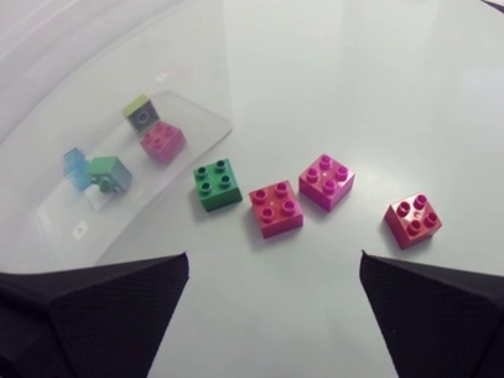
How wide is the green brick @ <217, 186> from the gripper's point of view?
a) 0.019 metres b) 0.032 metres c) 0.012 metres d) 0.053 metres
b)
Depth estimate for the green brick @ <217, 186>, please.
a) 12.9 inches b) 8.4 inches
b)
